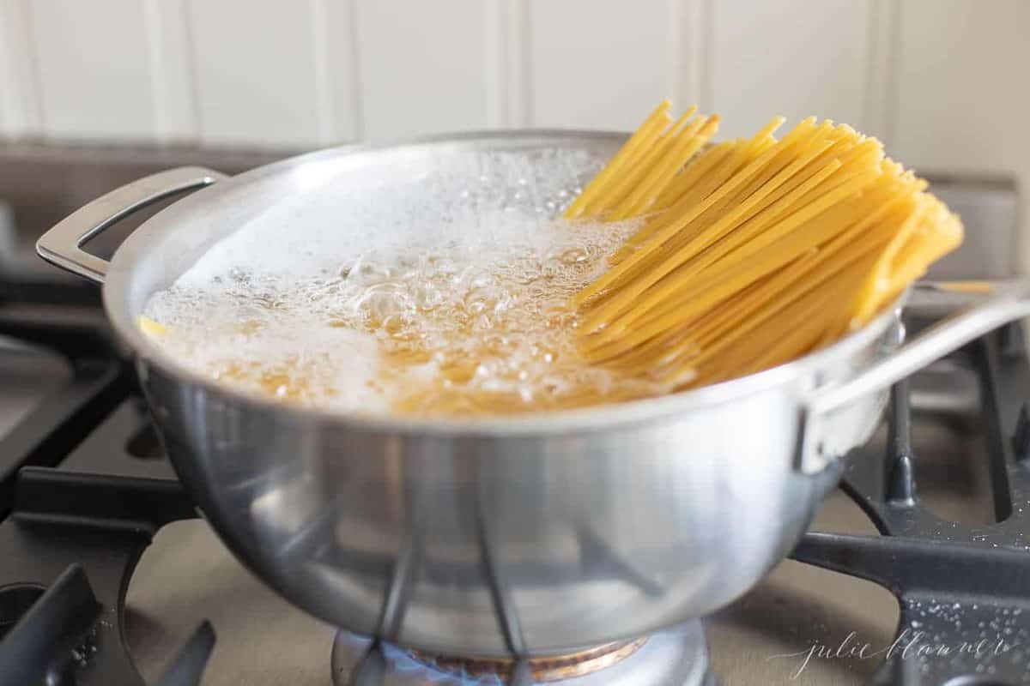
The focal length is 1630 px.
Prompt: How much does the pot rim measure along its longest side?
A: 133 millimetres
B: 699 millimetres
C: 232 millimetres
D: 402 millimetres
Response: C

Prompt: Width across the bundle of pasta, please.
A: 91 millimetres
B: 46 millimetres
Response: A

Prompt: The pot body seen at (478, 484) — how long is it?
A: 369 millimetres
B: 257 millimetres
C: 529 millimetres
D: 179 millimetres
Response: B

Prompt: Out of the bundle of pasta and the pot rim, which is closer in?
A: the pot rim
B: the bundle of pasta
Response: A

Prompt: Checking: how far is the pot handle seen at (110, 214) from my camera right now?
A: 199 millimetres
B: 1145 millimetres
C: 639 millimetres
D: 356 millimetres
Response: C

